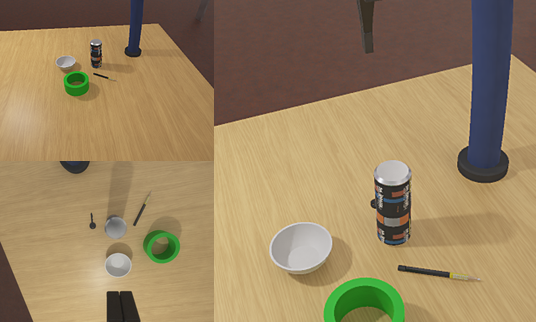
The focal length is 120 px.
Can you tell how far the bowl at <118, 265> is from the camera, in cm? A rough figure will do. Digits only.
44

Tell me the distance from the viewpoint to the key at <92, 223>. [cm] A rough figure will do. Digits only.
40

From where this photo was taken, how far away is point <142, 275>, in cm? A rough figure will do. Digits only.
45

Looking from the camera, how much further away is the pencil at <142, 209> than the can at <115, 227>, in cm? A rough figure will do. Digits only.
11

Need to know how much deeper point <63, 318> is than point <49, 202>. [cm] A rough figure will do. Digits only.
13

